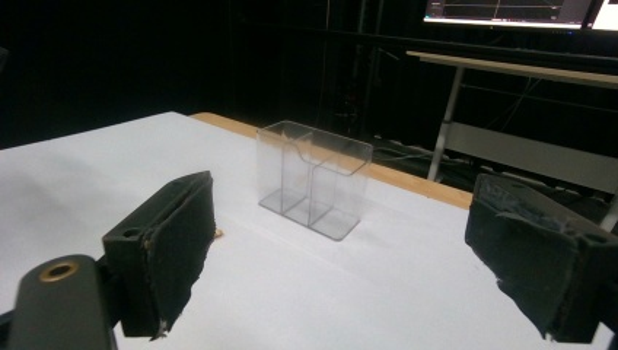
(1) Give me the width of the organizer near (314, 178), please.
Solution: 13.4 centimeters
(2) Give me the range from the camera to the organizer near (314, 178).
Solution: 34.3 centimeters
